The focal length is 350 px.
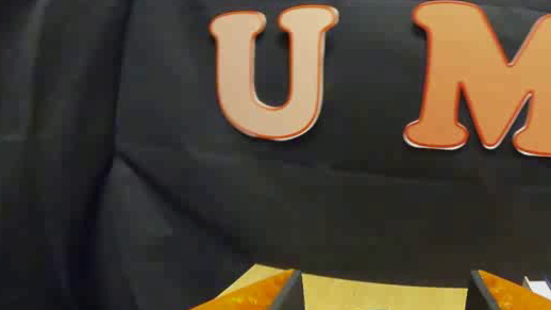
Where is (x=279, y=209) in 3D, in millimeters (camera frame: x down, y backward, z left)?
(142, -786, -5)

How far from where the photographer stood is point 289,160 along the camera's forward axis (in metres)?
0.743

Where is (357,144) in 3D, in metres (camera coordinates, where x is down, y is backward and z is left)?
(-0.024, -0.670, -0.165)

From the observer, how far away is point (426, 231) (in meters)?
0.657

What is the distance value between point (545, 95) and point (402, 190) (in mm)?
365

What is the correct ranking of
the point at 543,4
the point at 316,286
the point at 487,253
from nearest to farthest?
the point at 543,4, the point at 487,253, the point at 316,286

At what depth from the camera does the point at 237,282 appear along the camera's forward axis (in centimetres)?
83.1

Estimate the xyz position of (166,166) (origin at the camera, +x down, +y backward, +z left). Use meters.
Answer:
(0.039, -0.895, 0.300)

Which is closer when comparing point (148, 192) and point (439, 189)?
point (439, 189)

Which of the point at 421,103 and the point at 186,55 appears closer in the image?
the point at 421,103

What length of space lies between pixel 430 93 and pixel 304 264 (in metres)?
0.543

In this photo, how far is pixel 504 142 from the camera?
0.543 metres

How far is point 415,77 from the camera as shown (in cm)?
59.0

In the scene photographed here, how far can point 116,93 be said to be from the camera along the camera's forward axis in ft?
2.941

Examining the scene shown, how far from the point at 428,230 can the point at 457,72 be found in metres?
0.381

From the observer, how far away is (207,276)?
91.6 cm

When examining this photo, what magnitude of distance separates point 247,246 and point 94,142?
523 mm

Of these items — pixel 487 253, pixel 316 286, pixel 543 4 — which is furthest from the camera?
pixel 316 286

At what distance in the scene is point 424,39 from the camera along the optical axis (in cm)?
56.7

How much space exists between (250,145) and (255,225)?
8.79 inches

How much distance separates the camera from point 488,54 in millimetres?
514

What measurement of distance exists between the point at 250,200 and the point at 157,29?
55.3cm

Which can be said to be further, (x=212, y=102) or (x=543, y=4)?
(x=212, y=102)
